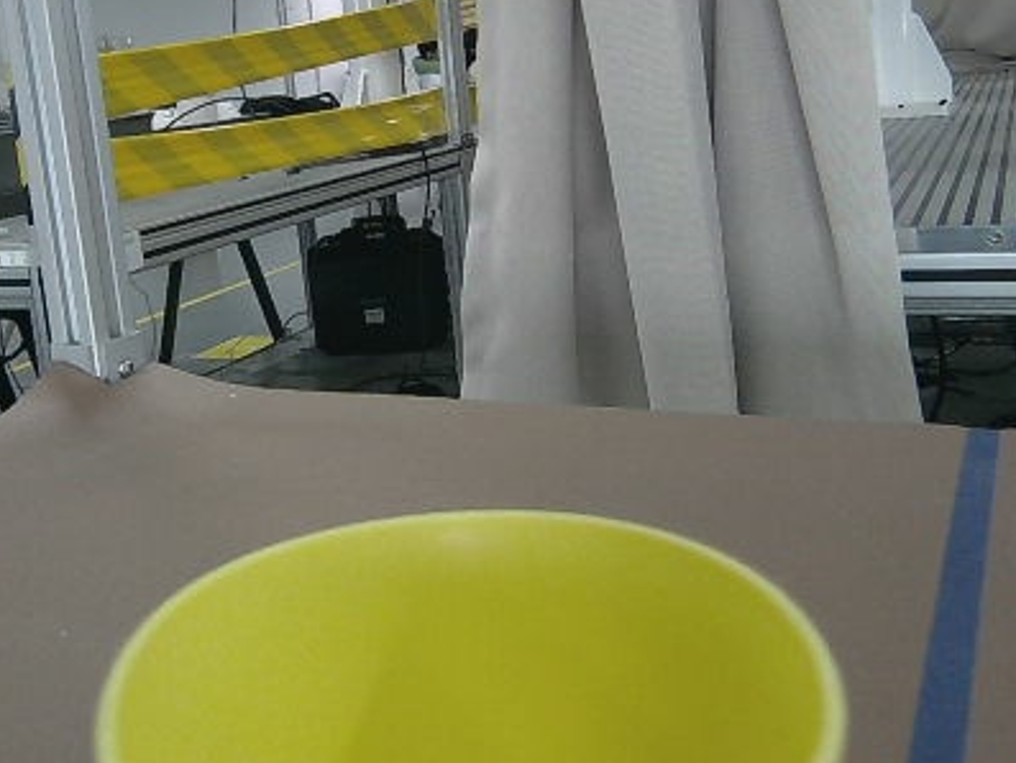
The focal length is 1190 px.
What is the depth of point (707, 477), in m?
0.40
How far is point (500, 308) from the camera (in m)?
1.03
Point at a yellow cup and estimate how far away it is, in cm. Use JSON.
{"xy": [487, 687], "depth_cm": 16.0}
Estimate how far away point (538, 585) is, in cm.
15.9
